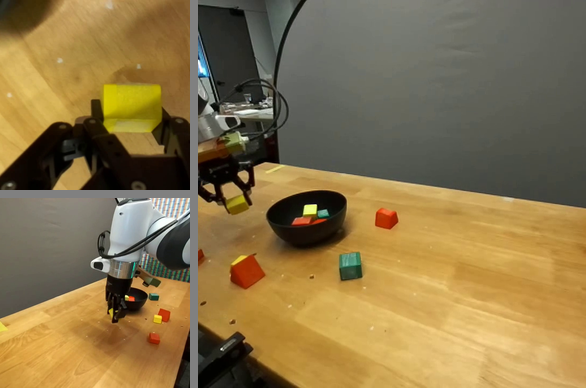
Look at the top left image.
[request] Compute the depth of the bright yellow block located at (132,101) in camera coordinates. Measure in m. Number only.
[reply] 0.140
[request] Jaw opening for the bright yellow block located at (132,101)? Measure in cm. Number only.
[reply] 4.3
